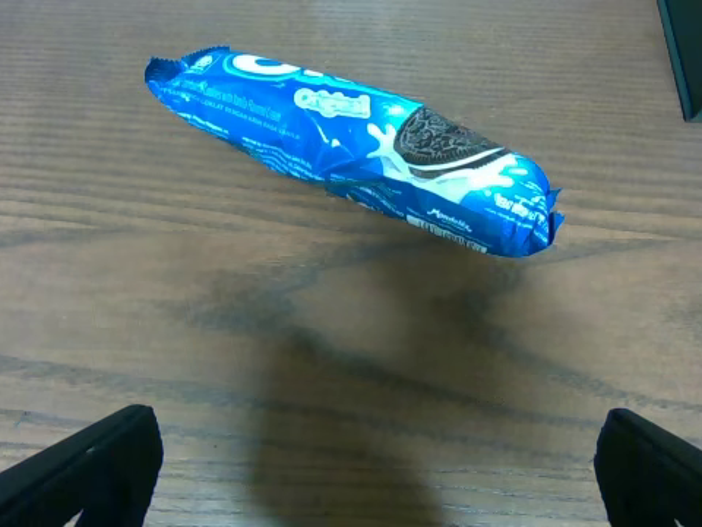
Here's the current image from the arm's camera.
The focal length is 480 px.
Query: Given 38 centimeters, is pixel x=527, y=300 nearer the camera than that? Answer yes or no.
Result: yes
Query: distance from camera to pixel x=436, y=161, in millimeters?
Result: 183 millimeters
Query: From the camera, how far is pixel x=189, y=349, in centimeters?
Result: 20.4 centimeters
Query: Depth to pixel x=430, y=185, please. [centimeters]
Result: 18.3 centimeters
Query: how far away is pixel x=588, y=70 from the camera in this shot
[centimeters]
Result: 24.4 centimeters
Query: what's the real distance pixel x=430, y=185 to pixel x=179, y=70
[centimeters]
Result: 11.8 centimeters
